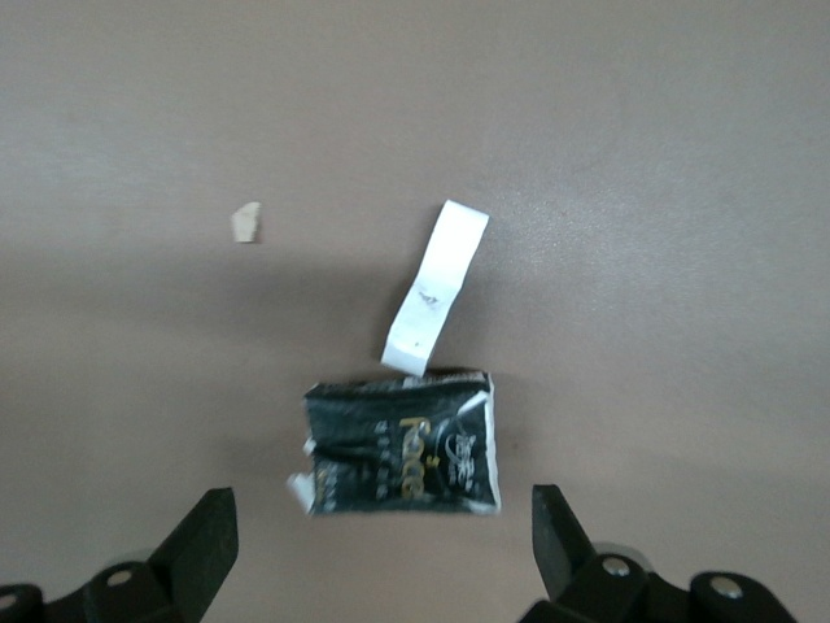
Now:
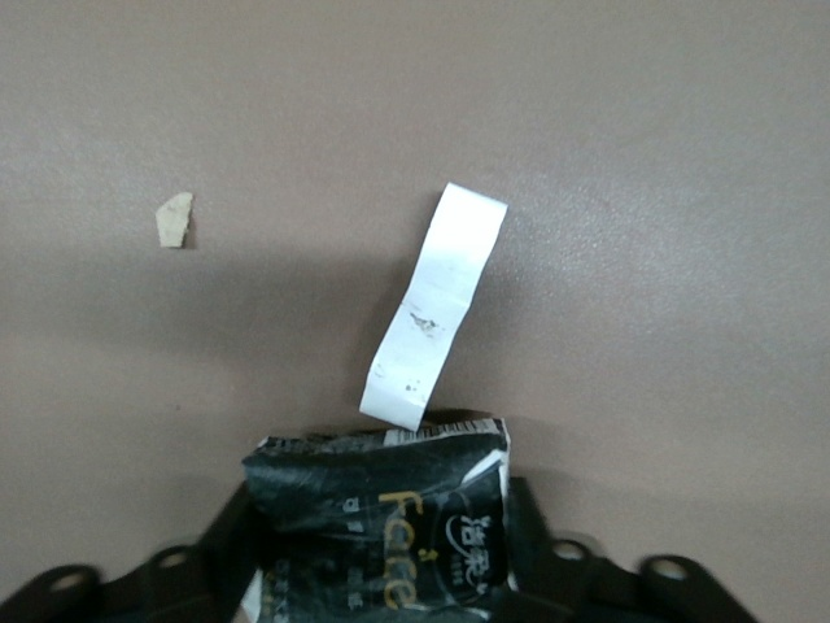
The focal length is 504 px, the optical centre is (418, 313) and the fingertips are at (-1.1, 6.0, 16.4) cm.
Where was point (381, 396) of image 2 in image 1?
[397, 351]
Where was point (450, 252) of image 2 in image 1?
[447, 249]
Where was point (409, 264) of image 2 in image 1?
[418, 256]
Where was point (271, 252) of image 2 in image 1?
[317, 247]
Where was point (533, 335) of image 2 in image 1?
[509, 310]
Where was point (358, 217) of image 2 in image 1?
[381, 222]
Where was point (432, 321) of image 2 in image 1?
[434, 297]
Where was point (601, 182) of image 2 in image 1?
[560, 198]
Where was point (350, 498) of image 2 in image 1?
[381, 421]
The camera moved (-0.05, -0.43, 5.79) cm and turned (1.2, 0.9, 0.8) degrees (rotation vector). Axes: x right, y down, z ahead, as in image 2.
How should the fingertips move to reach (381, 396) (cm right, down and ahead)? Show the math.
Match in image 1: (397, 351)
Lens distortion: small
With the camera's turn undone = (397, 351) rotated by (-1.2, -0.9, -0.8) degrees = (390, 362)
Parallax in y = 362 - 396 = -34 px
Pixels from centre = 362 - 313 = 49 px
Depth = (focal length * move down - pixels from centre * move ahead) / parallax = (504 * (-0.43) - 49 * 5.79) / (-34) = (-216.72 - 283.71) / (-34) = -500.43 / (-34) = 14.7 cm
Right of the camera = (x - centre x) * depth / focal length = (381 - 418) * 14.7 / 504 = -1.1 cm
Down from the camera = (y - centre y) * depth / focal length = (396 - 313) * 14.7 / 504 = 2.4 cm
Offset = (right, down, depth) - fingertips = (-1.1, 2.4, 14.7) - (-1.1, 6.0, 16.4) = (0.0, -3.6, -1.7) cm
Between the fingers? no
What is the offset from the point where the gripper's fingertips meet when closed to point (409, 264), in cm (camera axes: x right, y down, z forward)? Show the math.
Match in image 1: (418, 256)
Lens distortion: small
With the camera's turn undone = (418, 256) rotated by (-1.2, -0.9, -0.8) degrees = (409, 267)
Parallax in y = 267 - 264 = 3 px, too small to triangulate
Depth ≈ 15.7 cm
Right of the camera = (x - centre x) * depth / focal length = (409 - 418) * 15.7 / 504 = -0.3 cm
Down from the camera = (y - centre y) * depth / focal length = (264 - 313) * 15.7 / 504 = -1.5 cm
Offset = (right, down, depth) - fingertips = (-0.3, -1.5, 15.7) - (-1.1, 6.0, 16.4) = (0.8, -7.5, -0.7) cm
Between the fingers? no
